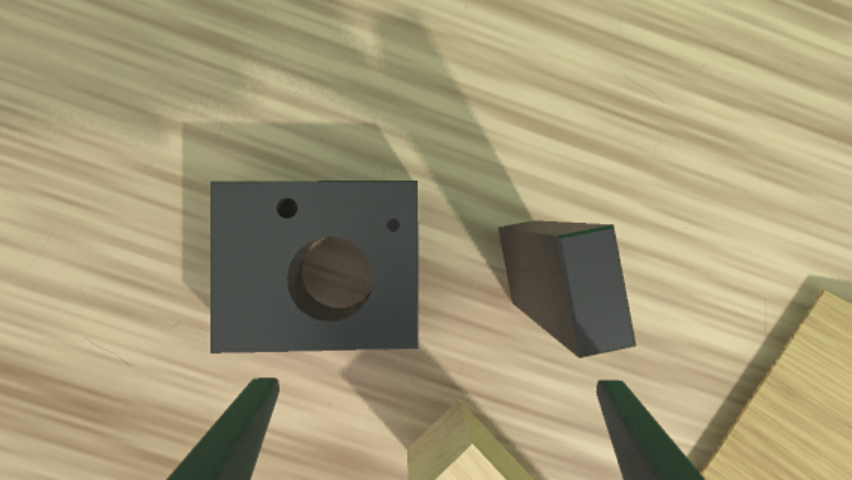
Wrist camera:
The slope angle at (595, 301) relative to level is 0 degrees.
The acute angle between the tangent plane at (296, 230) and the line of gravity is 90 degrees.
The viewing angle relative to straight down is 4 degrees.
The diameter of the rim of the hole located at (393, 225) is 0.004 m.
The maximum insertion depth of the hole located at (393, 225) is 0.005 m.
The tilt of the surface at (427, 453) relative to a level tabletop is 90 degrees.
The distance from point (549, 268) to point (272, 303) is 0.095 m.
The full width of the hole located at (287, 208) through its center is 0.007 m.
